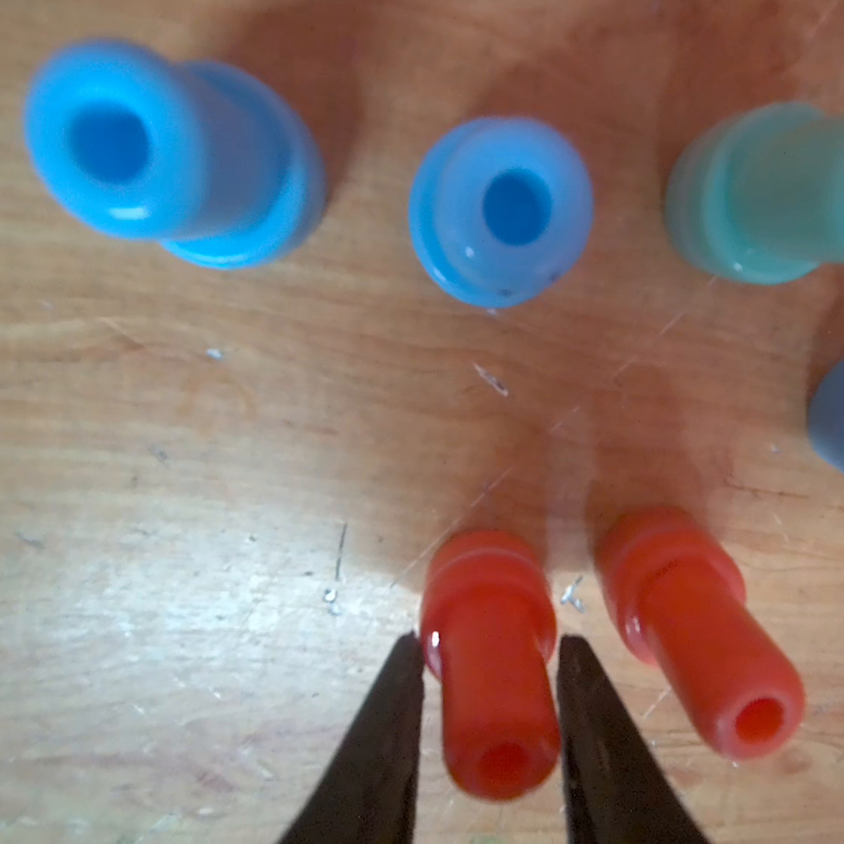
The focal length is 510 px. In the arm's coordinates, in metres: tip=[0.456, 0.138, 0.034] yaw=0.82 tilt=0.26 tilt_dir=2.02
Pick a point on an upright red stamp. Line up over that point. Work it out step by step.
Upright red stamp: at (493, 723)
Spot straight below the gripper: (496, 669)
Gap right in the image: about -0.003 m
Gap up in the image: about 0.009 m (measured in the arm's xy plane; from this camera angle, the point appears below the landing spot)
Image right, in the arm's axes = (cos(yaw), sin(yaw)) = (cos(0.82), sin(0.82)) = (0.682, 0.731)
Image up, in the arm's axes = (-sin(yaw), cos(yaw)) = (-0.731, 0.682)
Move = gap right * image right + gap up * image up = -0.003 * (0.682, 0.731) + 0.009 * (-0.731, 0.682) = (-0.009, 0.004) m
Goal = tip + move = (0.456, 0.138) + (-0.009, 0.004) = (0.447, 0.142) m
Length of the move = sqrt((-0.009)^2 + 0.004^2) = 0.010 m
Lined up to begin with (within 0.02 m)? 0.010 < 0.02, so yes
